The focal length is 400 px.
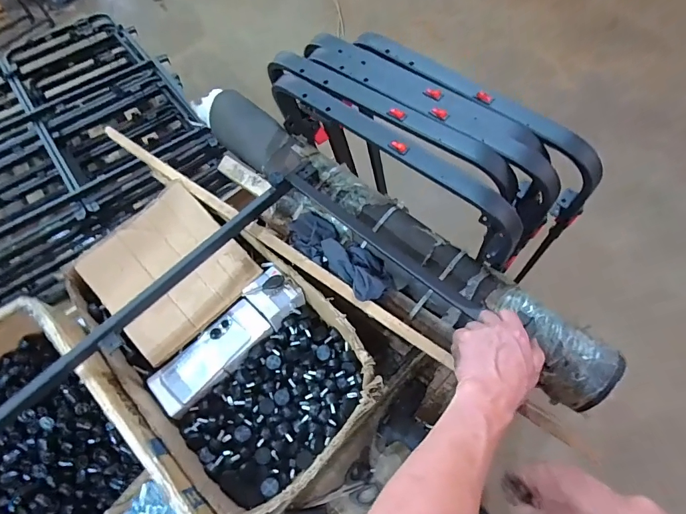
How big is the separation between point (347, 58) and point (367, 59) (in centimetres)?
3.3

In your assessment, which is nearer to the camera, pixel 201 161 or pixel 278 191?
pixel 278 191

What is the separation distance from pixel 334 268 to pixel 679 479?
4.652ft

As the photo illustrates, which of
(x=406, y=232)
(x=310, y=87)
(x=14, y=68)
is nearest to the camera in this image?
(x=310, y=87)

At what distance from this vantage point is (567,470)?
48.3cm

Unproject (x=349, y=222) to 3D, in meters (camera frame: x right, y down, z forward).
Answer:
(0.012, -0.059, 0.694)

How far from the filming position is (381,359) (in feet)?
2.642

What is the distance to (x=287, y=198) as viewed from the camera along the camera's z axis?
803 mm

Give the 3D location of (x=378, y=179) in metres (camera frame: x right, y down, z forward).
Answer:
(0.106, -0.231, 1.198)

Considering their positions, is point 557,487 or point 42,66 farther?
point 42,66

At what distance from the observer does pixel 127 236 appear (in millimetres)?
770

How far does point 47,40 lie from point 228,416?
77.50 inches

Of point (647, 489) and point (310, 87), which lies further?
point (647, 489)

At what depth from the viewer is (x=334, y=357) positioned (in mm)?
744

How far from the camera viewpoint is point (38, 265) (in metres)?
1.462

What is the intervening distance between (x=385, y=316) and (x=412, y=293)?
7.5 centimetres

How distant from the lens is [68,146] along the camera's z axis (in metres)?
1.643

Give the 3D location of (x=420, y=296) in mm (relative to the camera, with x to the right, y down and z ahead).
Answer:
(131, 67, 680)

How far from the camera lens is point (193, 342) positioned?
0.746 m

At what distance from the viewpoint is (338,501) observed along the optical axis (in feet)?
2.329

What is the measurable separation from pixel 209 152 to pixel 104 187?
0.386m

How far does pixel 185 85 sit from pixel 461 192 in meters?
2.175

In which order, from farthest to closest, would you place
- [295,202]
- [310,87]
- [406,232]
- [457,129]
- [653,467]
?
[653,467] → [295,202] → [406,232] → [310,87] → [457,129]
